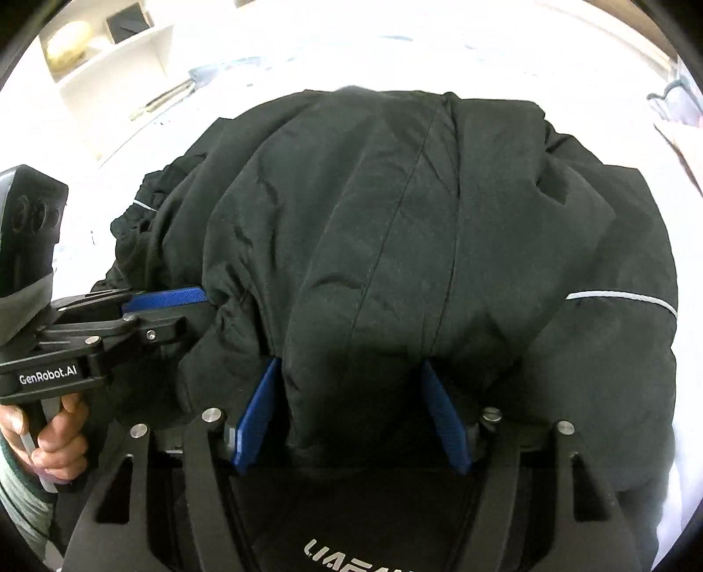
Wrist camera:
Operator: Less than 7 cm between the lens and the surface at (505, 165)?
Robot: No.
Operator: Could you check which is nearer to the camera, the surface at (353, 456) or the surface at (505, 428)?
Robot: The surface at (505, 428).
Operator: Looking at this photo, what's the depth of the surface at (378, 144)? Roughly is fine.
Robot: 12 cm.
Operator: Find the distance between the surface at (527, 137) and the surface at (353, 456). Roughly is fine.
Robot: 18 cm.
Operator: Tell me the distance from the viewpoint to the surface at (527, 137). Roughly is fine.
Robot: 10 cm.
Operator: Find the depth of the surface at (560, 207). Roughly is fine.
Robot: 9 cm.
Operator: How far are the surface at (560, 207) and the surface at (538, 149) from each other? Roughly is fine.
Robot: 4 cm.
